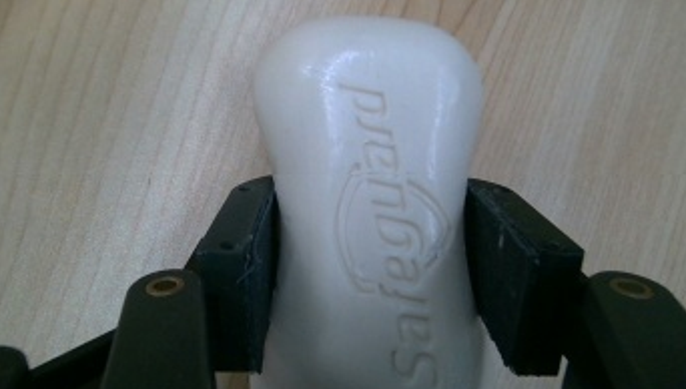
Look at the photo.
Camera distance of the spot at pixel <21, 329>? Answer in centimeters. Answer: 9.8 cm.
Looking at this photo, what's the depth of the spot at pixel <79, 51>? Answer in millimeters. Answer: 106 mm.
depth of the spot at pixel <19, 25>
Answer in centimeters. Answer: 10.5 cm.
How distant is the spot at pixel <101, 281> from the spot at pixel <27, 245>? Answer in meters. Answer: 0.020 m.
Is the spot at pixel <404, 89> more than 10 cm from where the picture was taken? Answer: No.
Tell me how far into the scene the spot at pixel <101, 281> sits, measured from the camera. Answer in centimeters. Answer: 10.1 cm.
